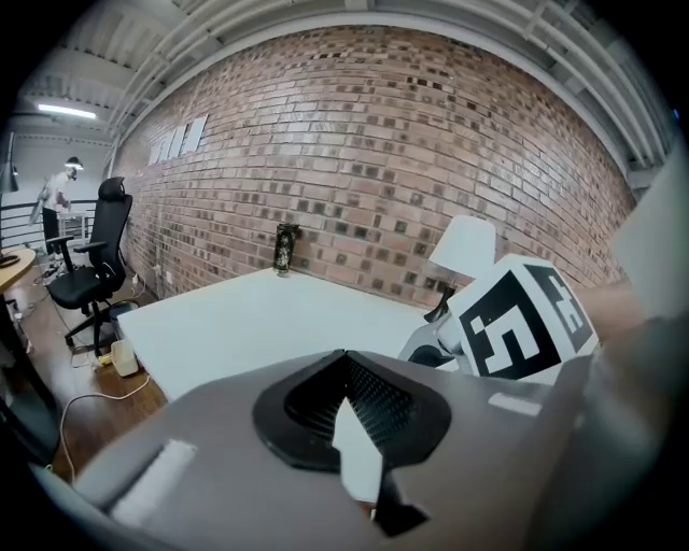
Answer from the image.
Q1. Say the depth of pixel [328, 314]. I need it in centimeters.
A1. 42.9 centimeters

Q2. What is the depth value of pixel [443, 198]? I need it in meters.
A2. 0.548 meters

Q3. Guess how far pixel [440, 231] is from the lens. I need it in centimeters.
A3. 57.4 centimeters

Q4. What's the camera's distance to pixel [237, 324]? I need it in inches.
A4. 11.2 inches

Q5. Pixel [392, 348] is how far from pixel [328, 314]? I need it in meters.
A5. 0.183 meters

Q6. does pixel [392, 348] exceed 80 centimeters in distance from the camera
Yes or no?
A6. no

